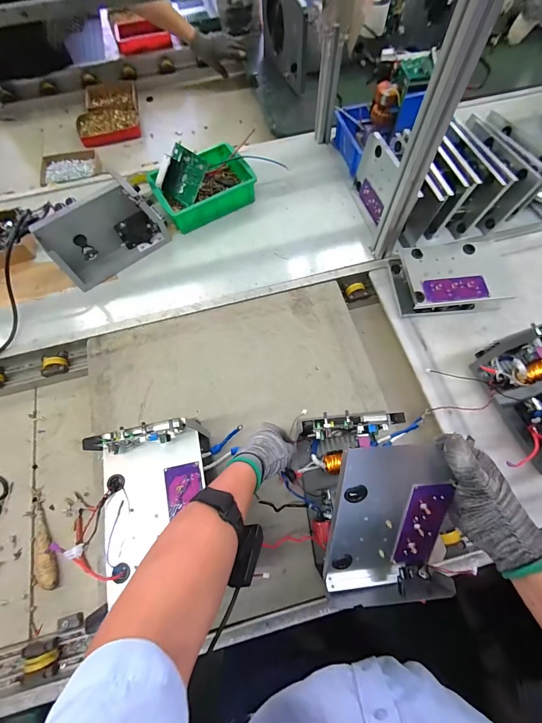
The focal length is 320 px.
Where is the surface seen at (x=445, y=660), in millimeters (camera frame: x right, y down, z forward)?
(567, 970, 1052)

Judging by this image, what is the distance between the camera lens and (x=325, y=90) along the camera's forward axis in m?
0.837

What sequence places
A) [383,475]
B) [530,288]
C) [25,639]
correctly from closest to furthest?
[383,475] → [25,639] → [530,288]

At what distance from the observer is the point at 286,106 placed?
1.071 meters

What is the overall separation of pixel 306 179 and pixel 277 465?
2.602 feet

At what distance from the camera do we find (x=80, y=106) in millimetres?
1176

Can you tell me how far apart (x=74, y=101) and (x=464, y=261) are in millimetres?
1439

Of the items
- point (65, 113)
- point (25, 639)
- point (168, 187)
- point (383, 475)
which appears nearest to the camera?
point (383, 475)

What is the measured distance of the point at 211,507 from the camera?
368mm

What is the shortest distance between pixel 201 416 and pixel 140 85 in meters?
1.281

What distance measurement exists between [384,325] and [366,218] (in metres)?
0.286

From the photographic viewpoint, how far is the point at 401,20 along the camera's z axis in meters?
1.002

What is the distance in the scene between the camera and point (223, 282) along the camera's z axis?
2.585 feet

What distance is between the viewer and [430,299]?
2.234ft

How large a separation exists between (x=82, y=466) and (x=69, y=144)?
45.89 inches

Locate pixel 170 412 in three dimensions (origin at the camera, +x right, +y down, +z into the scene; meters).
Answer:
(-0.207, 0.105, 0.668)

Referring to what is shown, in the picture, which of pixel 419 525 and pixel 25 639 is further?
pixel 25 639

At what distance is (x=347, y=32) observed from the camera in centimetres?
72.7

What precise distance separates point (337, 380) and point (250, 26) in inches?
53.58

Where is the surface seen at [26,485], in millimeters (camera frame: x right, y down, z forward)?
(-516, 263, 684)

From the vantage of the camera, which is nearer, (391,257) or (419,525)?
(419,525)

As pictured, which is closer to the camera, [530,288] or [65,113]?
[530,288]

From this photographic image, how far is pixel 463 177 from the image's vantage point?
2.240ft
